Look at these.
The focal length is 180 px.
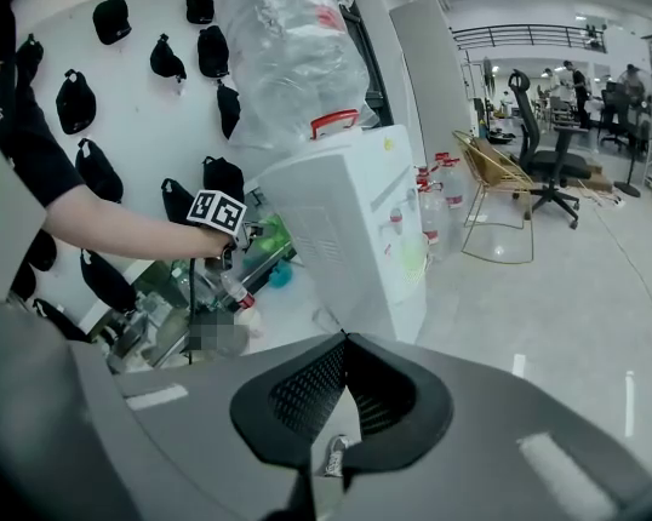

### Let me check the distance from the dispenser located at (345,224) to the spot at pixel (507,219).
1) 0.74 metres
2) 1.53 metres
2) 1.53 metres

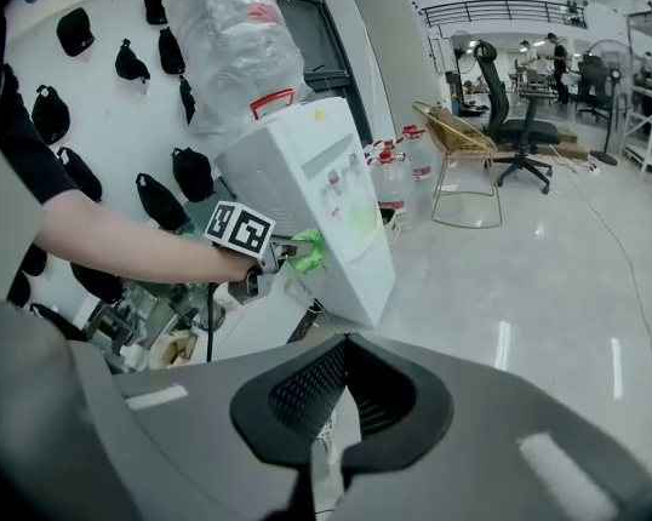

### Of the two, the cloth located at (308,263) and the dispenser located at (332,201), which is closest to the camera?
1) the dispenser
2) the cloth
2) the cloth

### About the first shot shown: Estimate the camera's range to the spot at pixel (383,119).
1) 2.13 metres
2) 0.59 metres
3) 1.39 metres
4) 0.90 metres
3) 1.39 metres

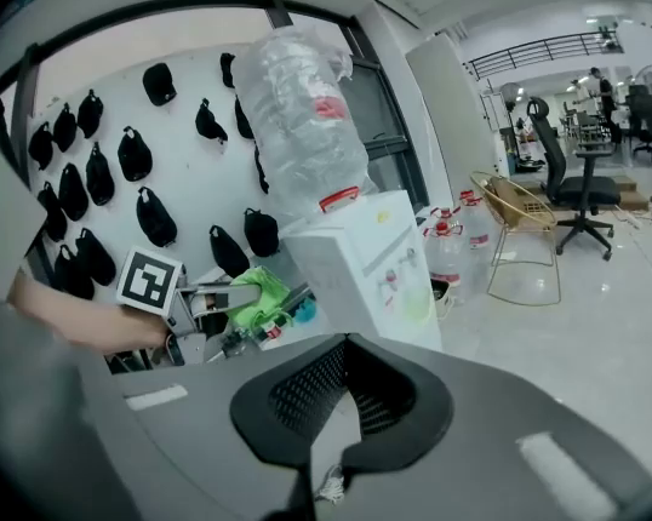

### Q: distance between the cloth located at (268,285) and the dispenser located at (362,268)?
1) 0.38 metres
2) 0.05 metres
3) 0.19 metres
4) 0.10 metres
3) 0.19 metres

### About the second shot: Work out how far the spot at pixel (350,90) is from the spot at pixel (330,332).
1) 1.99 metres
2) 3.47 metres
1) 1.99 metres

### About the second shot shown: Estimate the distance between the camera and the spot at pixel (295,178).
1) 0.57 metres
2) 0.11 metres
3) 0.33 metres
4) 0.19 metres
3) 0.33 metres

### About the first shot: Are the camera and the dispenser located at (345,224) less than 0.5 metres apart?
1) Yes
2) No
1) Yes

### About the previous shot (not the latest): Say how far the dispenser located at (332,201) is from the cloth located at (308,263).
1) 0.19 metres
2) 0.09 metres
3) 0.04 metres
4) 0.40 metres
1) 0.19 metres

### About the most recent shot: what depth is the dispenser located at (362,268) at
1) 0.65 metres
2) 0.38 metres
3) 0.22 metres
2) 0.38 metres

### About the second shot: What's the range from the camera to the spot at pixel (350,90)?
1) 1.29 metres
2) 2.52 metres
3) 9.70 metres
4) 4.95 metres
1) 1.29 metres

